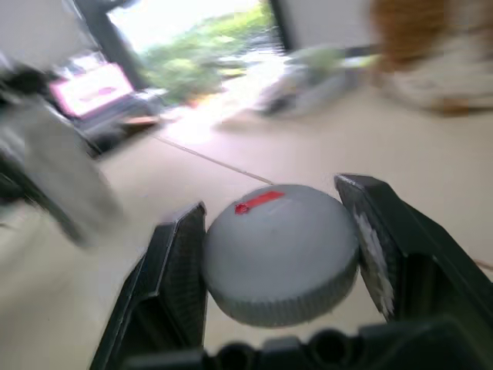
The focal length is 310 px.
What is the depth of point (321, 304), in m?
0.072
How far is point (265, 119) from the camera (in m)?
0.510
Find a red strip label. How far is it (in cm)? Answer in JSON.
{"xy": [242, 208], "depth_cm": 9.8}
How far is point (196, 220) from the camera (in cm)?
9.5
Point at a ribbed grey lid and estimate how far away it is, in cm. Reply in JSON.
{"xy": [281, 260], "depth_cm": 7.7}
